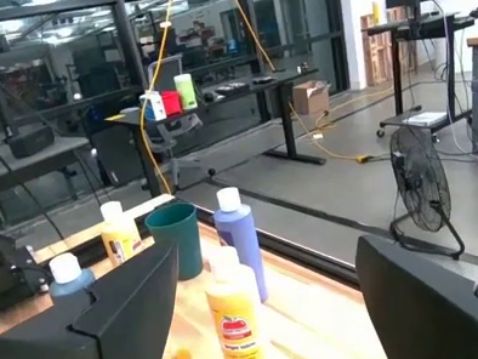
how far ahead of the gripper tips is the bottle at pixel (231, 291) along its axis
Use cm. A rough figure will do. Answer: 20 centimeters along the approach axis.
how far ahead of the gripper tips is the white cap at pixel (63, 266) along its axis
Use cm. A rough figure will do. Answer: 27 centimeters along the approach axis.
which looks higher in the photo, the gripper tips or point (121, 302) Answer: In the photo, the gripper tips appear higher than point (121, 302).
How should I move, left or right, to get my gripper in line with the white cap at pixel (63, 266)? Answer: For the white cap at pixel (63, 266), it's left.
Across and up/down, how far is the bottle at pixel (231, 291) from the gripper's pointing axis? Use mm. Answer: It's 17 millimeters left and 162 millimeters down in the gripper's frame.
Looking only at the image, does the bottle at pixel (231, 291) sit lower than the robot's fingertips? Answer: Yes.
